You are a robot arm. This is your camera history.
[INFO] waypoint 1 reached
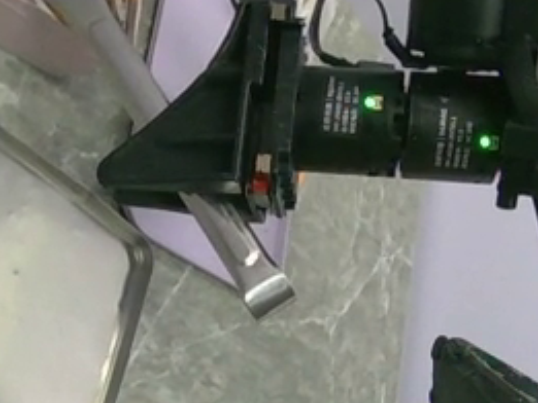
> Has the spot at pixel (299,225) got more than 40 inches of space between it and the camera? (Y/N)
N.
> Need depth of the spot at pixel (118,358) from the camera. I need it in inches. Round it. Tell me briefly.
Maybe 23 inches.
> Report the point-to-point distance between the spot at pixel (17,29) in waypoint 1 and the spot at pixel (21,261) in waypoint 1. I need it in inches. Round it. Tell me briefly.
Close to 6 inches.
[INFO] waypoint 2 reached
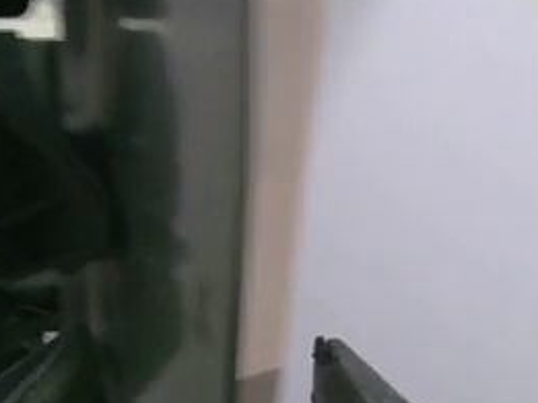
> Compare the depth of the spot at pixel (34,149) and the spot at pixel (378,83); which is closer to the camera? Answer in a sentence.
That's the spot at pixel (34,149).
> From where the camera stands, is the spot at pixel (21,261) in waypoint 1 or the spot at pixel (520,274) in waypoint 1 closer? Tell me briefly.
the spot at pixel (21,261) in waypoint 1
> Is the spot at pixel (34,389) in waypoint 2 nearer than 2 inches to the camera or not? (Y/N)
N.
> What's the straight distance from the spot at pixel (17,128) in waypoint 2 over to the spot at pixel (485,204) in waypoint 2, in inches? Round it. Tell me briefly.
approx 29 inches
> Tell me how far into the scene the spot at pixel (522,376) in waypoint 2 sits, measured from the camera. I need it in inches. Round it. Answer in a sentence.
Its depth is about 38 inches.
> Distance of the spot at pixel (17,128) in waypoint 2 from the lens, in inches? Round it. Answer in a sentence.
The camera is 11 inches from the spot at pixel (17,128) in waypoint 2.
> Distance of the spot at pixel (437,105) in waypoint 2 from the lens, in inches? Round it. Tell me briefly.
Roughly 36 inches from the viewpoint.
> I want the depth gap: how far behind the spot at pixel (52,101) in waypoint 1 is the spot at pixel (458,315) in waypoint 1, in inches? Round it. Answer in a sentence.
The spot at pixel (458,315) in waypoint 1 is 20 inches farther back.
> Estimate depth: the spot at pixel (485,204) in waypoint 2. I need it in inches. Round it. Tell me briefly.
37 inches.
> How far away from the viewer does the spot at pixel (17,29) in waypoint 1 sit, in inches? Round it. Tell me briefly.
Maybe 20 inches.
